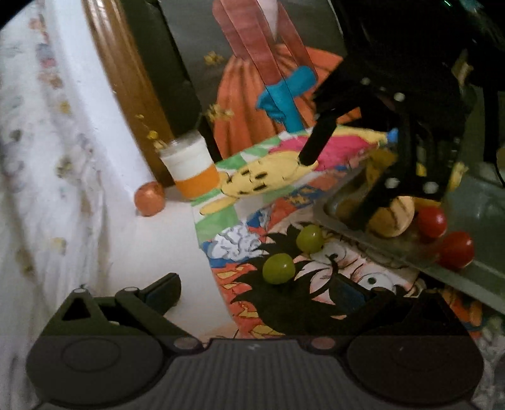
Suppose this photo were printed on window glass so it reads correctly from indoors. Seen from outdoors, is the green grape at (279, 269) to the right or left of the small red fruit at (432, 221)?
right
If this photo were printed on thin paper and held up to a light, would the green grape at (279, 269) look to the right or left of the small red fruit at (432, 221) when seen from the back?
right
